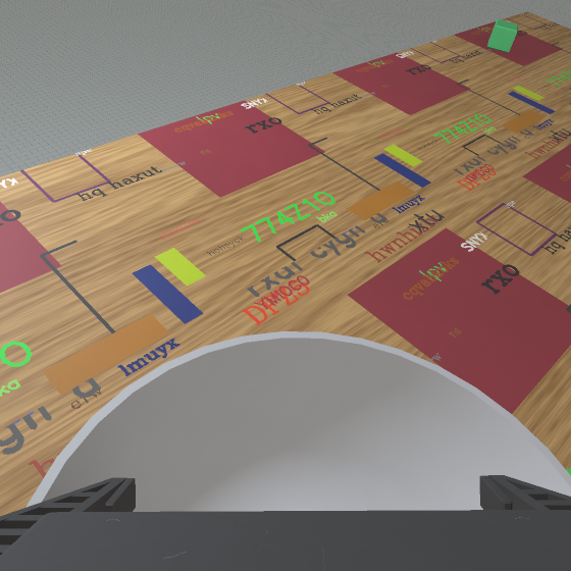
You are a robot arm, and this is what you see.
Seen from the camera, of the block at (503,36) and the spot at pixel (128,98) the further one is the spot at pixel (128,98).
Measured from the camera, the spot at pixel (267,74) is 6.8 ft away.
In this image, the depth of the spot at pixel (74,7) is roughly 7.4 ft.
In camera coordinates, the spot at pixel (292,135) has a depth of 1.3 ft.
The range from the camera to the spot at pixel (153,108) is 5.8 ft.
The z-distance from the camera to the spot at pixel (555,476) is 0.6 ft.
